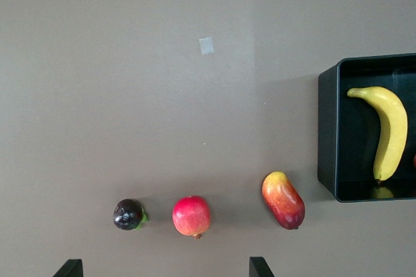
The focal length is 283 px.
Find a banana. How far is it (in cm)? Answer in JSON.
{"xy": [387, 129], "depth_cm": 53.1}
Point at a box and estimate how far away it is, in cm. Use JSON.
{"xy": [327, 126], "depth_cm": 51.1}
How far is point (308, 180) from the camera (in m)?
0.581
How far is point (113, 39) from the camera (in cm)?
55.5
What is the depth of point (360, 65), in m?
0.483
